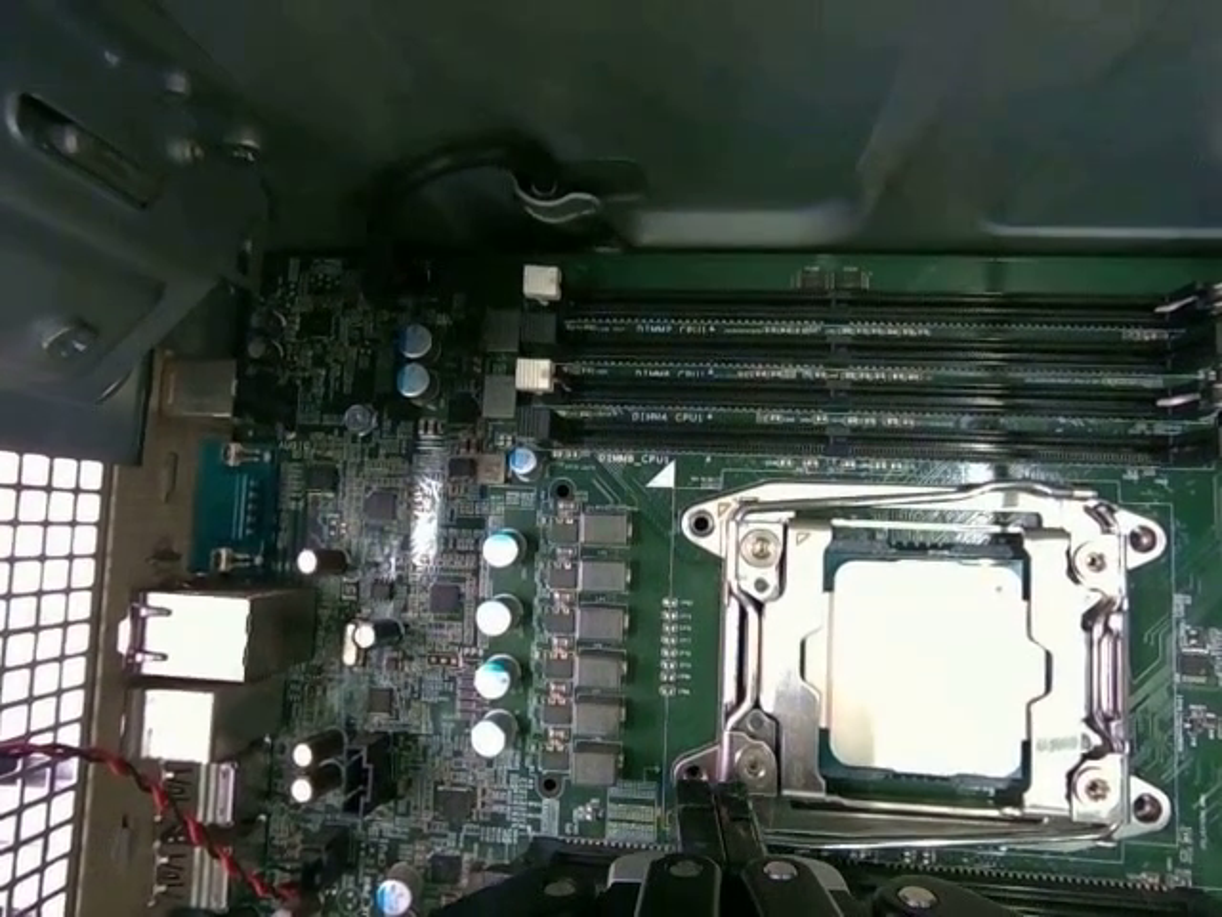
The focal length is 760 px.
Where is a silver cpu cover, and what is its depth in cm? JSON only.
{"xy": [927, 639], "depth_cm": 15.7}
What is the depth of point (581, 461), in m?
0.17
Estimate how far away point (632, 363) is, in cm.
17.5
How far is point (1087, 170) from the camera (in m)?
0.14
